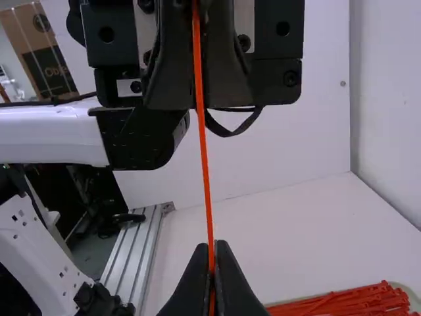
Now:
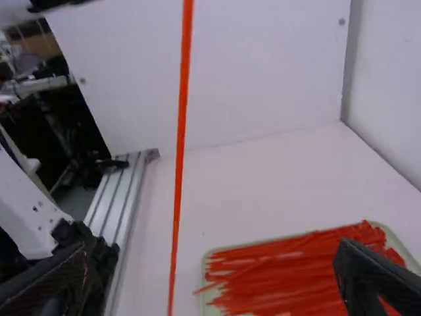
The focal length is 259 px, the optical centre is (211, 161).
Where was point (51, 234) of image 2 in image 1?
[74, 299]
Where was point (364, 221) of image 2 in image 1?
[384, 281]
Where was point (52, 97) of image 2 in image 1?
hidden
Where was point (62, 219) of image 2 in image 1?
[84, 283]
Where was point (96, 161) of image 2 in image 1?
[114, 215]
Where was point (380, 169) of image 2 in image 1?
[395, 223]
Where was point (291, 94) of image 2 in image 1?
[300, 148]
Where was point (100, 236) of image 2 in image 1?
[117, 294]
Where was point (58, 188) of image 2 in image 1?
[72, 236]
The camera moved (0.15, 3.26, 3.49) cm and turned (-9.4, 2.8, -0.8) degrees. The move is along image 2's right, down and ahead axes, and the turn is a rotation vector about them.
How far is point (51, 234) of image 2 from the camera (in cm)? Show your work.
Same point in image 1: (74, 299)
Lens distortion: small
With the camera's turn undone = (74, 299) rotated by (9.4, -2.8, 0.8) degrees = (66, 249)
Parallax in x = 66 - 51 = 15 px
Pixels from centre = 66 - 211 = -145 px
Depth = (focal length * move right - pixels from centre * move ahead) / parallax = (259 * 0.15 - (-145) * 3.49) / 15 = (38.85 - (-506.05)) / 15 = 544.9 / 15 = 36.3 cm
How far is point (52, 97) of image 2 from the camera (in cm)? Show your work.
Same point in image 1: hidden, so can't triangulate
Depth by eye: about 182.8 cm
